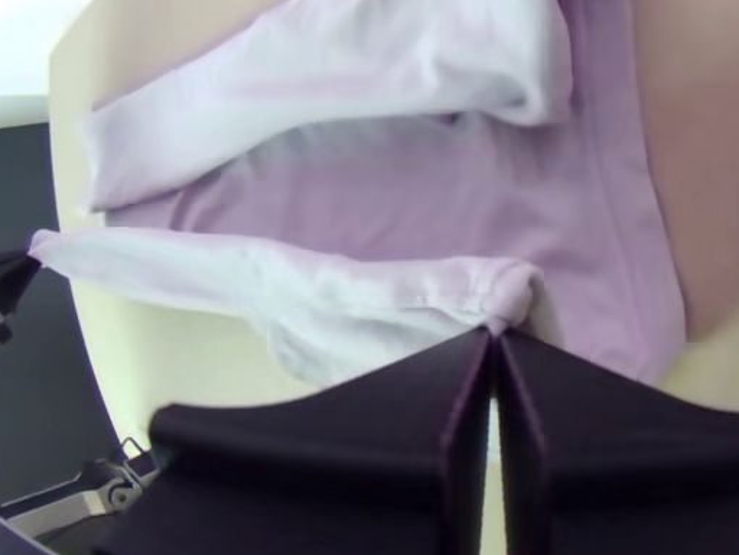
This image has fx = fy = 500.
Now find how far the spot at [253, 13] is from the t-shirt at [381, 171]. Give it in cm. 15.6
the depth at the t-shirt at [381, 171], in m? 0.239
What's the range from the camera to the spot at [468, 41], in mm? 177
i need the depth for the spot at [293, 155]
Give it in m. 0.279
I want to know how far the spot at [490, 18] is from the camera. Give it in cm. 16.7
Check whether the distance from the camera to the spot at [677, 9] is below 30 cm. yes
